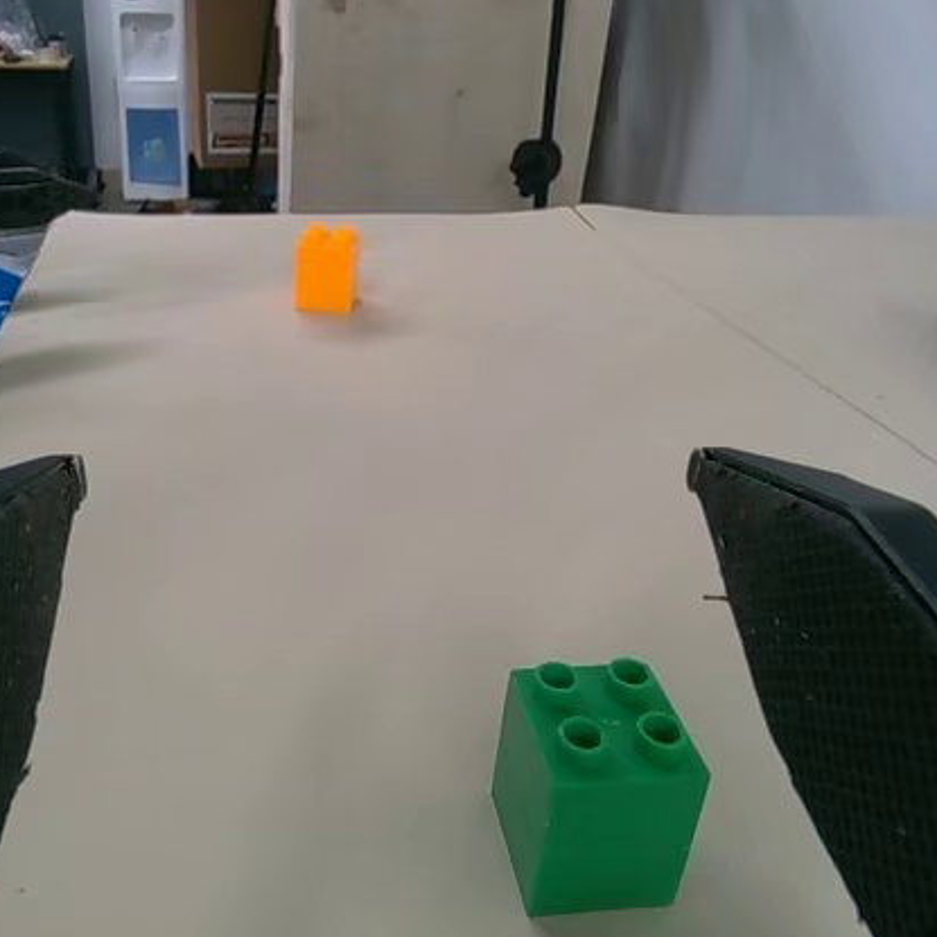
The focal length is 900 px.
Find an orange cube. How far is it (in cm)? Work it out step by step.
Pixel: (326, 276)
Opposite edges: (327, 229), (327, 312)
Size in pixels = 312 − 229 = 83 px
Real size ≈ 4.5 cm
Depth = focal length × real size / size in pixels = 900 × 4.5 / 83 = 48.8 cm
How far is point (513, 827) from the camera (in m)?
0.19
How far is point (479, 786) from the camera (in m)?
0.21
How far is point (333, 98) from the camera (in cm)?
113.1
